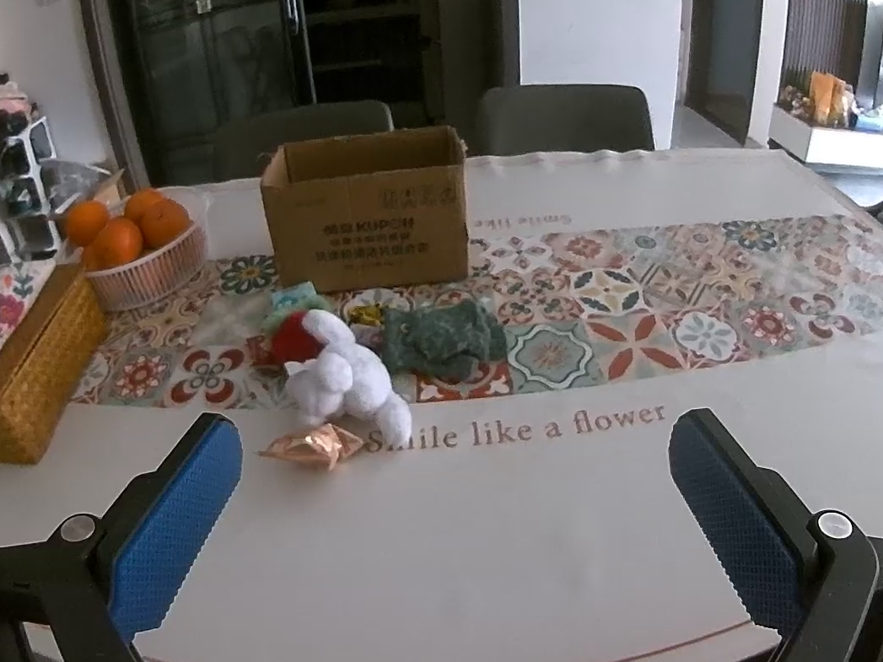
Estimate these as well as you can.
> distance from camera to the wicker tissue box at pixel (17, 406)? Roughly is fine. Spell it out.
thirty-eight centimetres
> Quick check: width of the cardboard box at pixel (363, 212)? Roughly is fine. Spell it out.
twenty-two centimetres
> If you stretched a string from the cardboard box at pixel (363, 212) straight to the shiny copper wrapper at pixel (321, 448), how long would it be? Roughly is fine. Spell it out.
twenty-seven centimetres
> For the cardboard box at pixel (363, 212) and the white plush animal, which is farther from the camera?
the cardboard box
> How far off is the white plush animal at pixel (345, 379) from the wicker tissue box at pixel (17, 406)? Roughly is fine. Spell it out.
thirty-six centimetres
